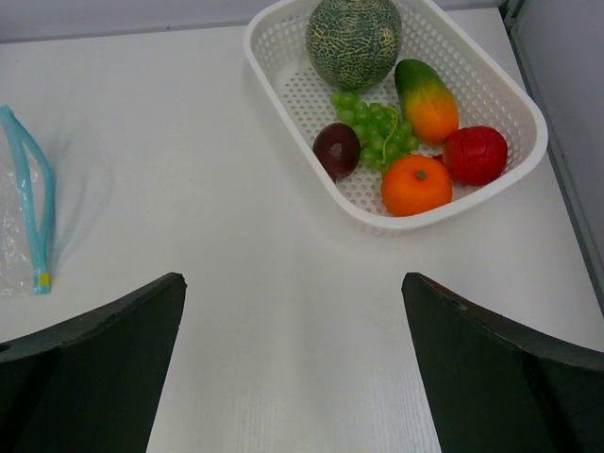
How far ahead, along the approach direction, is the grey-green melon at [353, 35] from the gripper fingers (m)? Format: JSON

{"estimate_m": 0.370}

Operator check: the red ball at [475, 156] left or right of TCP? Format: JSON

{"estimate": "right"}

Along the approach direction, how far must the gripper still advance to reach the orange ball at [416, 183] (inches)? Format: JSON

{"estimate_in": 8.0}

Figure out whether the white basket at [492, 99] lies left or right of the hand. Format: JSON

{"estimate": "right"}

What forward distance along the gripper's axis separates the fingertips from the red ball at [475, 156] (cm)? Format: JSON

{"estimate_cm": 23.1}

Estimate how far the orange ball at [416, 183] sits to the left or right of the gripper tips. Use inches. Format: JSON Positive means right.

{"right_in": 4.9}

